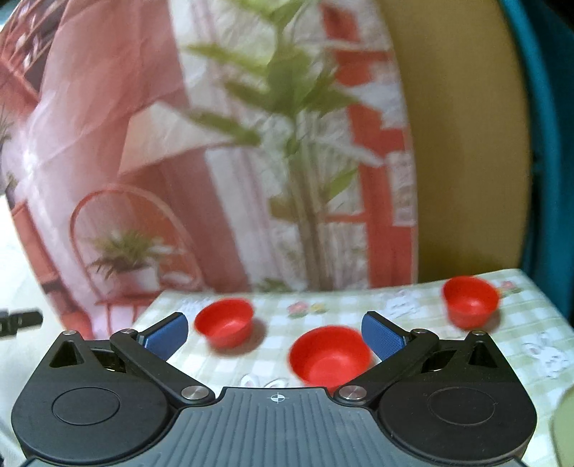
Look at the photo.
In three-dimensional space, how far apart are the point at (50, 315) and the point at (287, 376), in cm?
Around 107.9 centimeters, point to point.
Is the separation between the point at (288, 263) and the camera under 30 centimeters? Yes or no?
no
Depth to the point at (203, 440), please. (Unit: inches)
I'd say 1.6 inches.
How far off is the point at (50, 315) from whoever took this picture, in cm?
It's 83.5 centimeters away.
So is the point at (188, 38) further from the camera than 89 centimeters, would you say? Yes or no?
no
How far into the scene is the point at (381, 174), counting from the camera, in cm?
Approximately 48.7 centimeters.
